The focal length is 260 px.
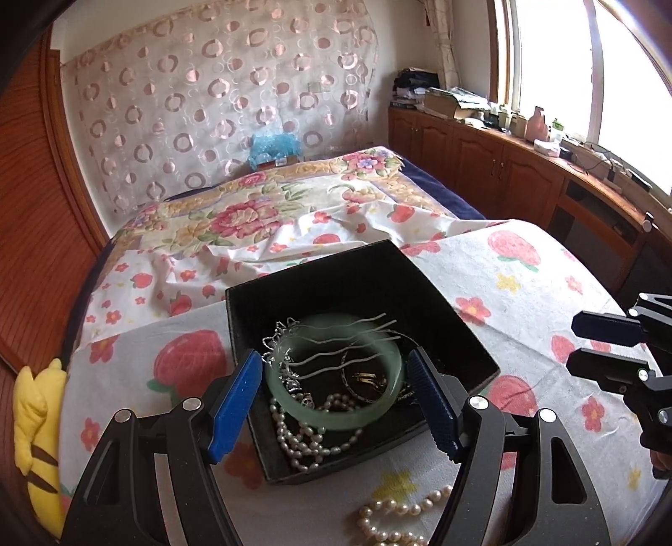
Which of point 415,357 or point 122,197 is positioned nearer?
point 415,357

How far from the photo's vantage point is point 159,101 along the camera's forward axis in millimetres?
1101

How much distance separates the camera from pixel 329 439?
0.142 m

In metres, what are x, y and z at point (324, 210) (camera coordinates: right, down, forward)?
(-0.039, -0.260, 0.869)

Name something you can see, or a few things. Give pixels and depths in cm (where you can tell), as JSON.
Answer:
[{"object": "yellow plush toy", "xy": [33, 433]}, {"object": "pale green jade bangle", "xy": [336, 416]}, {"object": "loose pearl necklace", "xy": [402, 509]}, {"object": "black open box", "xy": [458, 336], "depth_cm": 14.1}]

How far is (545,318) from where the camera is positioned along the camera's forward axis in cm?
19.4

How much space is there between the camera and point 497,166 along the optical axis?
1.095 metres

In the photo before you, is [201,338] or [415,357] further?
[201,338]

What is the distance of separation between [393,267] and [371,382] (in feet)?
0.280

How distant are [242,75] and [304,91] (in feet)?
1.549

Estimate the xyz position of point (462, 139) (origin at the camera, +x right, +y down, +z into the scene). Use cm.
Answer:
(76.9, -89.2, 125.1)

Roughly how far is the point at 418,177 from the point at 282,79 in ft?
4.154

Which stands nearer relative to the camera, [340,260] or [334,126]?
[340,260]

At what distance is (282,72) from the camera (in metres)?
1.333

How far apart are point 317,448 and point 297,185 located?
1081 millimetres

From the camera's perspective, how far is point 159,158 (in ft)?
4.509

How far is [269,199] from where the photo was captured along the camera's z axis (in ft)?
3.284

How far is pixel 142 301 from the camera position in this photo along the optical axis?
0.587m
